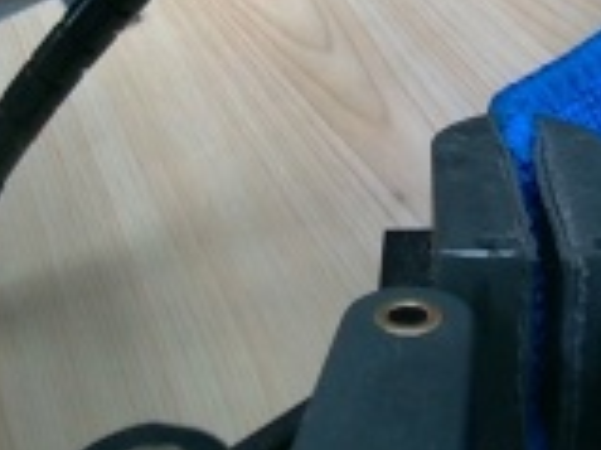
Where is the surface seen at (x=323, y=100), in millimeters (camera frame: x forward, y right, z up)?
(249, 7, 38)

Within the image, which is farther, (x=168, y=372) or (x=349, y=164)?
(x=349, y=164)

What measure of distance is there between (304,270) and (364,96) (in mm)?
62

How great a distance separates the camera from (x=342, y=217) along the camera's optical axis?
8.69 inches

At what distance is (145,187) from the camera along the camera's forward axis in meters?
0.25

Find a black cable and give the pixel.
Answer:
[77,35]

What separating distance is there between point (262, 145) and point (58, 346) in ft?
0.25

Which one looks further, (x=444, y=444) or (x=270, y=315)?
(x=270, y=315)

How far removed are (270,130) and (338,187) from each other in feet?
0.11

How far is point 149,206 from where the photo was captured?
0.24m

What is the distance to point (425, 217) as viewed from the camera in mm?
213

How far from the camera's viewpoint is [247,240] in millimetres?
225

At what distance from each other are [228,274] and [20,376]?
0.06m

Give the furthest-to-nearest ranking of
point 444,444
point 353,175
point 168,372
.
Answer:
point 353,175 → point 168,372 → point 444,444

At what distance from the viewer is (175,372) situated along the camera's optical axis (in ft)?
0.68

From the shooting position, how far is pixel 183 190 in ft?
0.80

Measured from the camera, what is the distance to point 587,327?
0.242ft

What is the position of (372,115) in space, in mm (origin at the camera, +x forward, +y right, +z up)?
(240, 21, 32)
